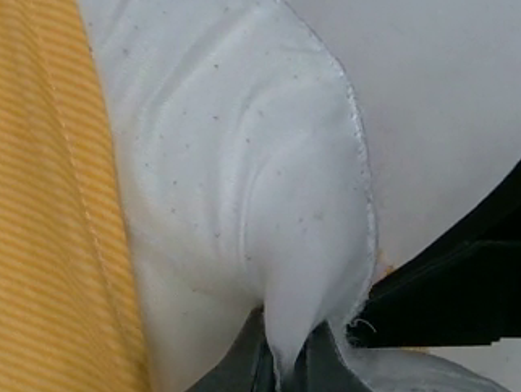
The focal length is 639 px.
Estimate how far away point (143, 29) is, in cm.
16.5
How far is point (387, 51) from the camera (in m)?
0.516
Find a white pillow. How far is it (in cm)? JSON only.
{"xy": [229, 143], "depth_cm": 15.4}
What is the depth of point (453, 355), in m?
0.486
